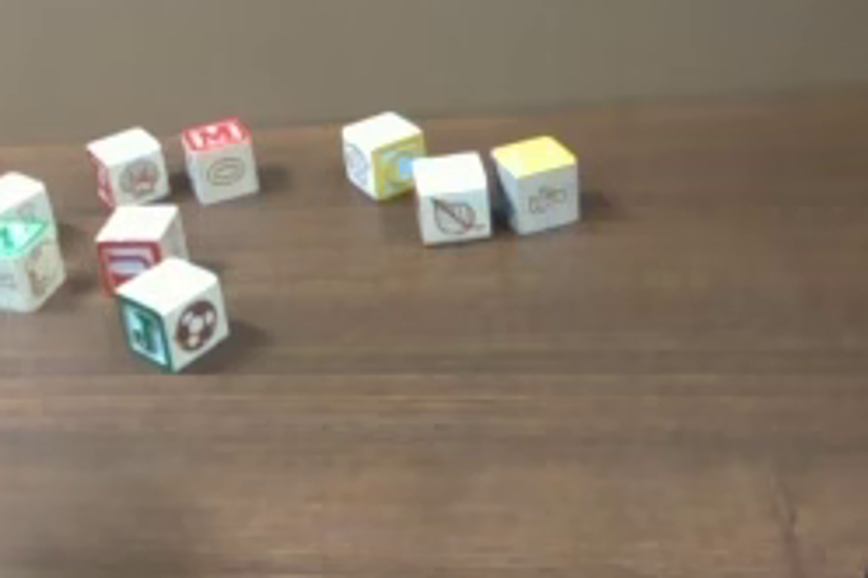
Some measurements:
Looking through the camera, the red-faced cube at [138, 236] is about 48.9 cm away.
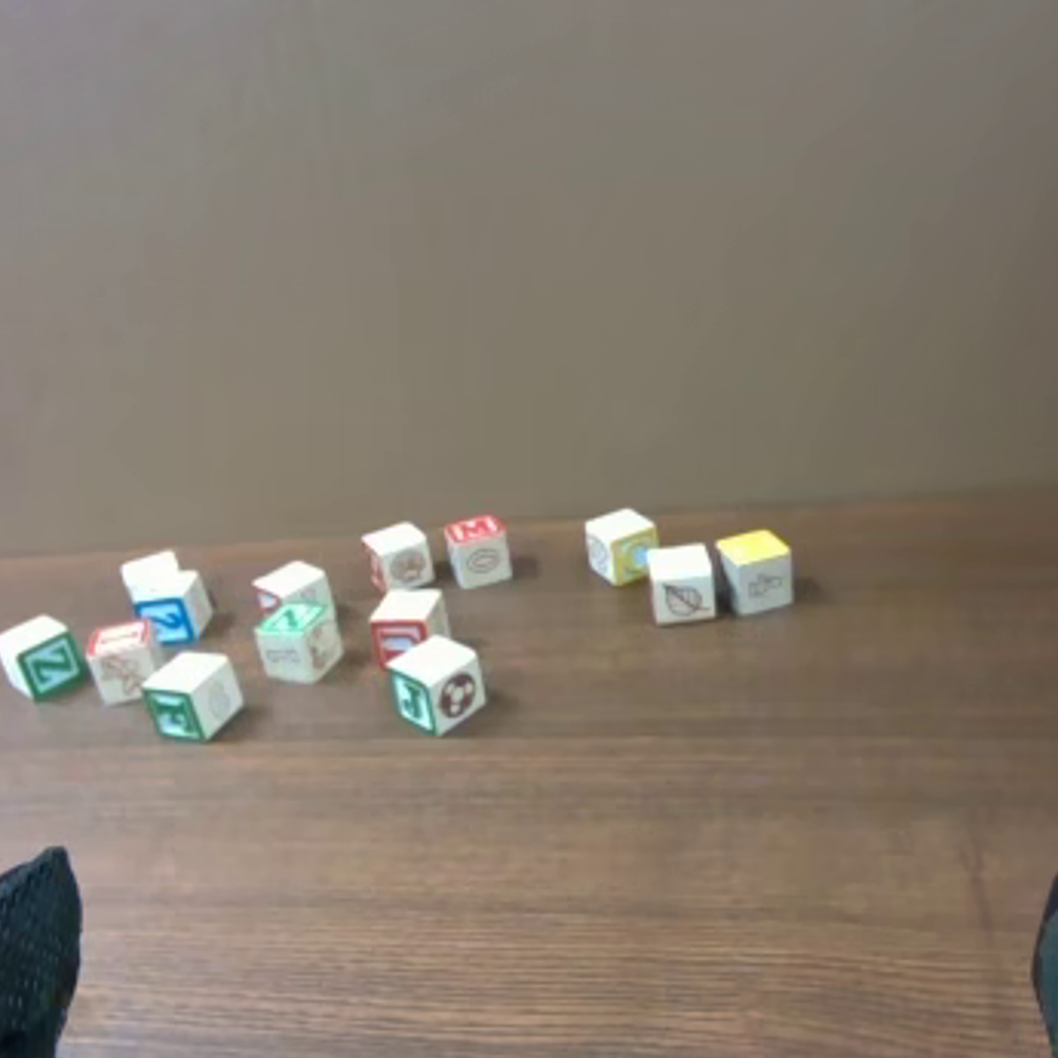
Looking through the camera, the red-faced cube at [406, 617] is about 48.9 cm away.
